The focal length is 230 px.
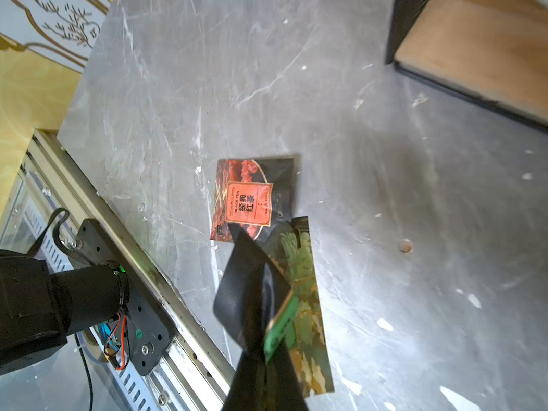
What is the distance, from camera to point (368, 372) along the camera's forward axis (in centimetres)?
18.5

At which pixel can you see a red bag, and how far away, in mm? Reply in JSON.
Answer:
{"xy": [247, 199], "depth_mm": 226}

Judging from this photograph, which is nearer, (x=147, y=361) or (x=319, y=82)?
(x=319, y=82)

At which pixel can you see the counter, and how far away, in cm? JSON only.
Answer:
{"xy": [424, 249], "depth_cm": 17.7}

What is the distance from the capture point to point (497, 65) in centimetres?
15.7

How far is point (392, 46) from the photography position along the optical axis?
17.4 centimetres

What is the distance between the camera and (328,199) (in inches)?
7.93

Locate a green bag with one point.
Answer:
(307, 285)

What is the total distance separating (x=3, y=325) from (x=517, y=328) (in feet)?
1.19

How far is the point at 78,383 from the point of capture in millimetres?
302

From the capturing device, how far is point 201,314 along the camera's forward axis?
240 millimetres

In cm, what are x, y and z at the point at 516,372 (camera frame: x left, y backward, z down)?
(-15.4, -15.7, 10.0)

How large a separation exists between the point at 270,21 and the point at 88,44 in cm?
33.1

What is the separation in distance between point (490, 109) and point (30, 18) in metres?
0.53

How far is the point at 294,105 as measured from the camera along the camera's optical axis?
8.55 inches

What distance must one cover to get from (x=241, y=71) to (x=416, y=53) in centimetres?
15.4

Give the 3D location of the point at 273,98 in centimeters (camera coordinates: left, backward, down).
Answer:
(0.1, -22.4, -9.7)

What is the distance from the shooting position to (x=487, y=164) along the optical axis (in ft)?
0.55

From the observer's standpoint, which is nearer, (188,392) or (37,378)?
(188,392)

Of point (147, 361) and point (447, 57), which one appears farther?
point (147, 361)
